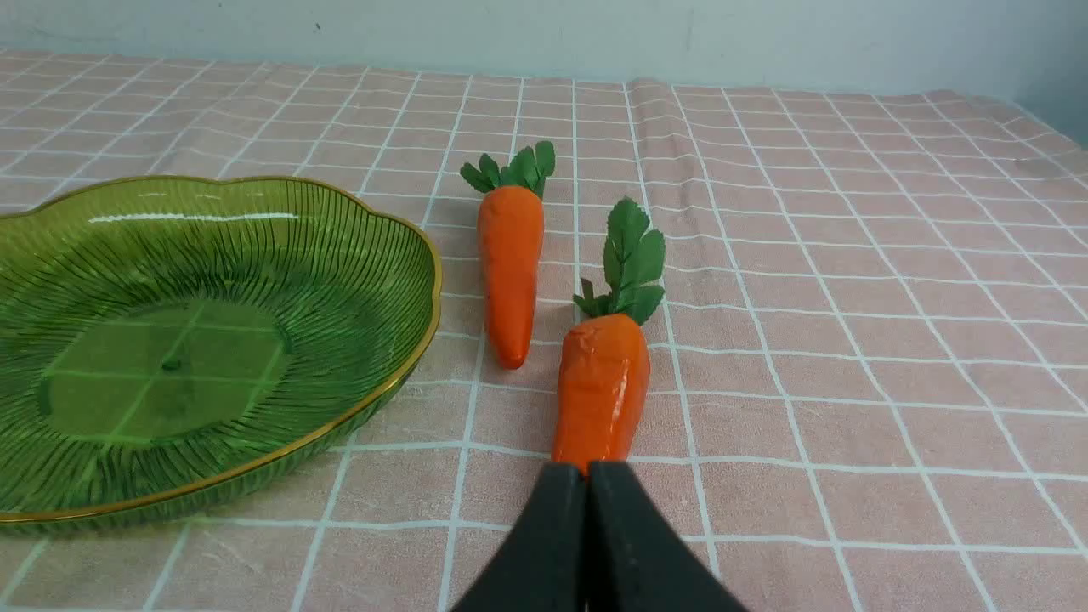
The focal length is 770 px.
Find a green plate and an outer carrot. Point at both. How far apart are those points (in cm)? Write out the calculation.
Green plate: pixel (221, 304), depth ≈ 39.2 cm
Outer carrot: pixel (606, 355), depth ≈ 31.9 cm
Offset across the image ≈ 19.2 cm
Depth offset = 39.2 - 31.9 = 7.3 cm
Straight-line distance = √(offset across the image² + depth offset²) = √(19.2² + 7.3²) = 20.5 cm
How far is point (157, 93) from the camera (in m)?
0.64
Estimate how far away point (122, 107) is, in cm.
61.0
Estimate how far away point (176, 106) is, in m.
0.61
